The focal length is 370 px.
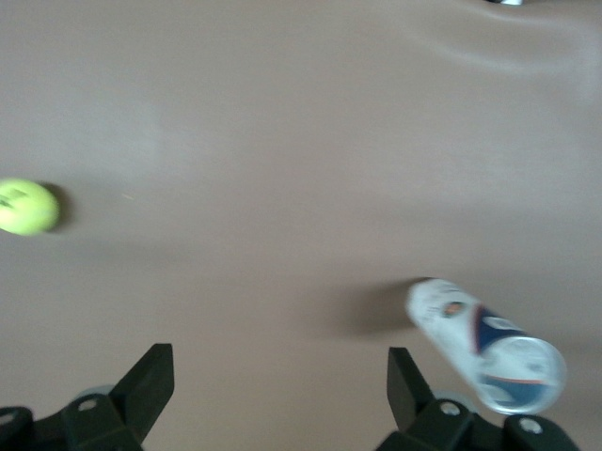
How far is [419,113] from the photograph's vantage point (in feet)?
1.614

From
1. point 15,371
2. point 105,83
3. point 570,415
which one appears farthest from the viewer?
point 570,415

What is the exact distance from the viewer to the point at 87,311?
0.515 metres

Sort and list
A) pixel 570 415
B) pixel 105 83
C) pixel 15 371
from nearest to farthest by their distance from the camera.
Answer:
pixel 105 83 < pixel 15 371 < pixel 570 415

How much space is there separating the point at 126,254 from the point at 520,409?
0.495 m

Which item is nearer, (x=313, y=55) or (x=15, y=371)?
(x=313, y=55)

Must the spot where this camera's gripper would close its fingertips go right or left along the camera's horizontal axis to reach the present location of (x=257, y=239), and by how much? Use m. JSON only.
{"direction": "left", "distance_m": 0.055}

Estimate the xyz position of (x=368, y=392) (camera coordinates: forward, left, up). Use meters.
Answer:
(0.547, -0.097, -0.246)

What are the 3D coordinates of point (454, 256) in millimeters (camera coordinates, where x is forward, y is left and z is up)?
(523, -217, -38)

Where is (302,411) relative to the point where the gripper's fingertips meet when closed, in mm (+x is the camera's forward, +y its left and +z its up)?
(384, -8, -212)

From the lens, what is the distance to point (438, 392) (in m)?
0.552

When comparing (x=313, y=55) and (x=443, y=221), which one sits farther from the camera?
(x=443, y=221)

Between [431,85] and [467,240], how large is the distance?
220 mm

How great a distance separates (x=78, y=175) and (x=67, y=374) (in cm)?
29.1

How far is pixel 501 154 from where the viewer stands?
50.4 centimetres

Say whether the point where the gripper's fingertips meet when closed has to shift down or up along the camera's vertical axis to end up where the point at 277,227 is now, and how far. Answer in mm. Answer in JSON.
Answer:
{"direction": "up", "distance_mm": 65}

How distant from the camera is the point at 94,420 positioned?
101 mm

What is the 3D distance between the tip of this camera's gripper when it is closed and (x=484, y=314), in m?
0.305

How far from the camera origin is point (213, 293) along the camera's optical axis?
518 mm

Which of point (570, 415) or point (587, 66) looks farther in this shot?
point (570, 415)

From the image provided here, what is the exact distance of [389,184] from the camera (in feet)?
1.655

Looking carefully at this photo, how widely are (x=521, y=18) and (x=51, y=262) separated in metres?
0.719

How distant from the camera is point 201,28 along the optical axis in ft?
1.534

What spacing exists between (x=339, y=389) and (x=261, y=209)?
294 millimetres

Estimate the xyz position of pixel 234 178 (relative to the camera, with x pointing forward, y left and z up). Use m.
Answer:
(0.496, 0.094, 0.069)

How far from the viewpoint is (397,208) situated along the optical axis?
510mm

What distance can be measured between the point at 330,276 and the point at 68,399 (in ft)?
1.403
